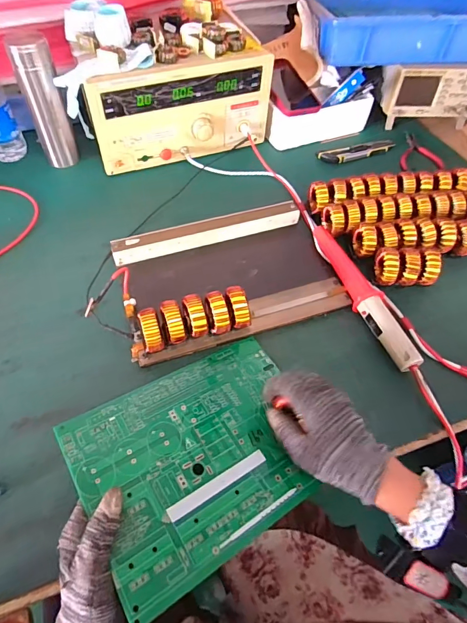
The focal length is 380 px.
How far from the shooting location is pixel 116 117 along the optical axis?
593 mm

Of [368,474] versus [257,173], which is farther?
[257,173]

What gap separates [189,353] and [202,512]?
183 mm

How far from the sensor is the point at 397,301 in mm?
571

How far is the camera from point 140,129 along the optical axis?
0.627m

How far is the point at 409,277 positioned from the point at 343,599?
0.398 meters

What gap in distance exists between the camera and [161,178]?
0.677m

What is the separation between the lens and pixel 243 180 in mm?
684

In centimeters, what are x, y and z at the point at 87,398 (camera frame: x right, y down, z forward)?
(-17.4, 10.2, 44.9)

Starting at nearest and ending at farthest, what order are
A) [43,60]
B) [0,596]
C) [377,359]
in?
[0,596] → [377,359] → [43,60]

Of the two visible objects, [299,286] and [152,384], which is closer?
[152,384]

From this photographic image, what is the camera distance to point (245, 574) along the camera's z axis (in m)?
0.493

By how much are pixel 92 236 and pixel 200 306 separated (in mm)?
270

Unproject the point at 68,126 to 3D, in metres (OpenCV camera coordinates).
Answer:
(-0.291, -0.325, 0.640)

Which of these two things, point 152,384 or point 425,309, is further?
point 425,309

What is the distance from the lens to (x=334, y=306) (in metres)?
0.532

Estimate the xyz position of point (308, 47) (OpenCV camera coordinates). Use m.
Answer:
(0.138, -0.492, 0.696)

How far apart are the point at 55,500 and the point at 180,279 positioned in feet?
0.994

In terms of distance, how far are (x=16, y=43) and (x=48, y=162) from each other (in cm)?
20.2

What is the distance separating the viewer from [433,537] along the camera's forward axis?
336 mm

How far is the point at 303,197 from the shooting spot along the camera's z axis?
0.658 metres

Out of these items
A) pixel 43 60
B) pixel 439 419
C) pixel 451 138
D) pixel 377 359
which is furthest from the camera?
pixel 451 138

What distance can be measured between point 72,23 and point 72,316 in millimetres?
494
